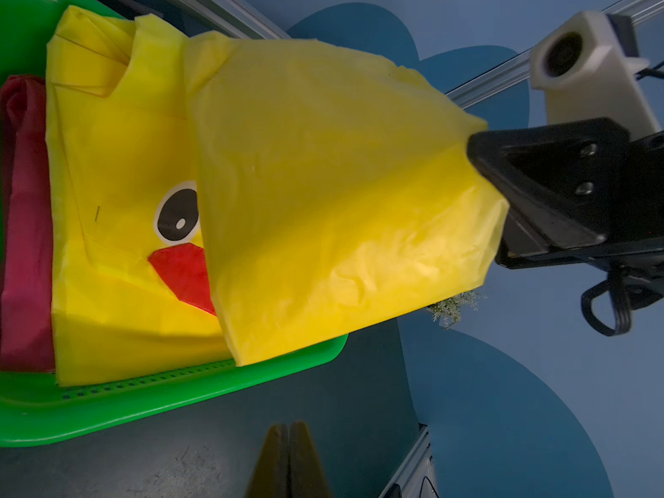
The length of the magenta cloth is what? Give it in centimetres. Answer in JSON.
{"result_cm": 19.3}

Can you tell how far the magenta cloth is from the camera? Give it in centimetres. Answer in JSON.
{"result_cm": 18.6}

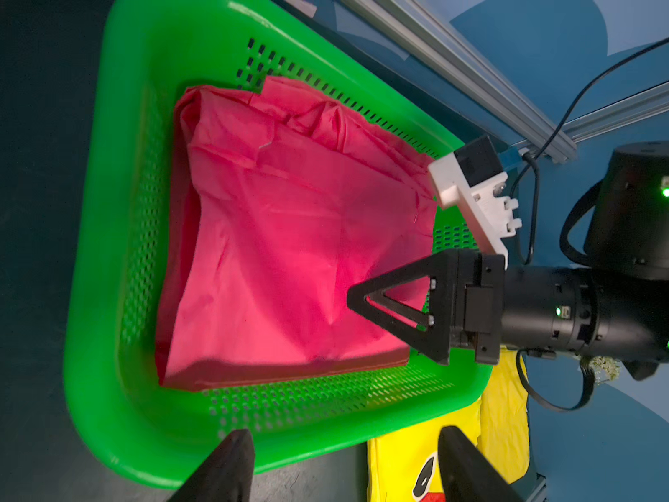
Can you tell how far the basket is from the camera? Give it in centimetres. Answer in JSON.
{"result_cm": 16.8}

